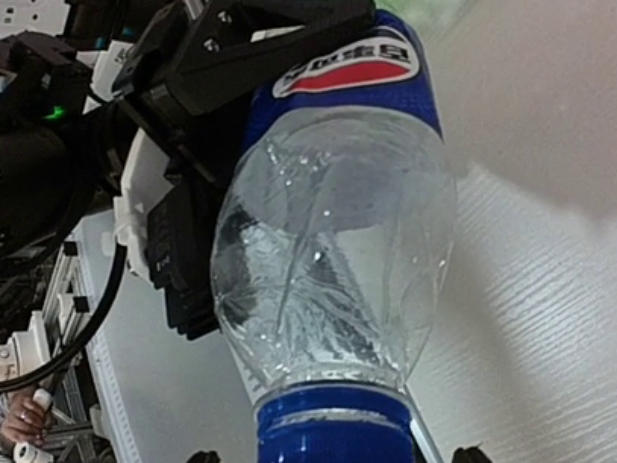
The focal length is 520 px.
distant one of point column 247, row 78, point column 358, row 220:
point column 247, row 78
distant one of point column 353, row 234, point column 479, row 237:
point column 479, row 237
measured depth of point column 88, row 207 (meters):
0.24
point column 88, row 207 distance from point column 358, row 220 (meters):
0.18
camera depth of point column 449, row 293 (meters):
0.29
camera depth of point column 143, row 261 (meters):
0.17
